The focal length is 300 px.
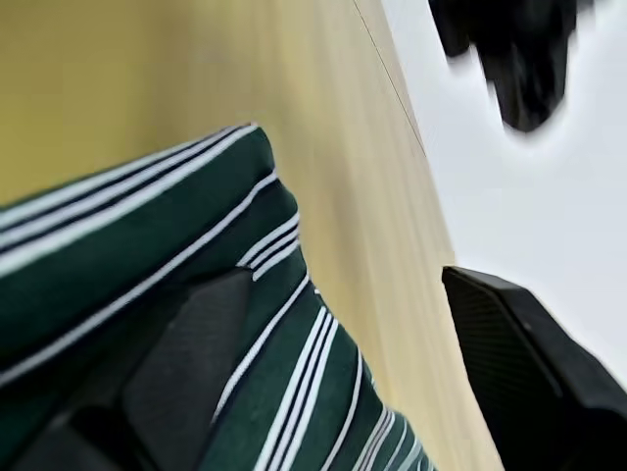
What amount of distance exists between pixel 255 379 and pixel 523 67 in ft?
0.642

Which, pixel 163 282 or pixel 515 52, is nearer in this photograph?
pixel 163 282

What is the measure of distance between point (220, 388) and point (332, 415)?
7.9cm

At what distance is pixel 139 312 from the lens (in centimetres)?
9.3

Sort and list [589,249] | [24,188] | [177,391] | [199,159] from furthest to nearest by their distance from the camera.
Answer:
1. [589,249]
2. [199,159]
3. [24,188]
4. [177,391]

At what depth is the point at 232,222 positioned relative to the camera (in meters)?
0.120

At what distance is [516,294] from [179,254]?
9.8 cm

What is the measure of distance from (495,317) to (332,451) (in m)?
0.113

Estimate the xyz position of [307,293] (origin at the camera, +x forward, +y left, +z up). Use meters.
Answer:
(0.143, 0.006, -0.020)

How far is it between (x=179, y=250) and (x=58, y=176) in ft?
0.132

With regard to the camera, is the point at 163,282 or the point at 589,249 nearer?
the point at 163,282

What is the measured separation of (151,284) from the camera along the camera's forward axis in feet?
0.313

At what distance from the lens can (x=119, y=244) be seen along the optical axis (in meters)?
0.090

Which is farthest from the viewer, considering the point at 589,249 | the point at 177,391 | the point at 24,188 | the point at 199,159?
the point at 589,249

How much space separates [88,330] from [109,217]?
0.033 m

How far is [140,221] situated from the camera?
95mm

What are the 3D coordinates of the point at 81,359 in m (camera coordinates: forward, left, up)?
(0.075, 0.060, -0.027)

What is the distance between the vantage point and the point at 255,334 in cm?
11.0

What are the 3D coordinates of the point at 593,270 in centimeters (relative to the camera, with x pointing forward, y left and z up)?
(50.7, -46.8, -3.0)

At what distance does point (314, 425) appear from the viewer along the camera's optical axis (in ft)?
0.427

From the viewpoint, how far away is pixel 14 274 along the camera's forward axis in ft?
0.233

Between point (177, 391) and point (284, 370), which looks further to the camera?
point (284, 370)

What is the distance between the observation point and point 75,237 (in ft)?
0.273
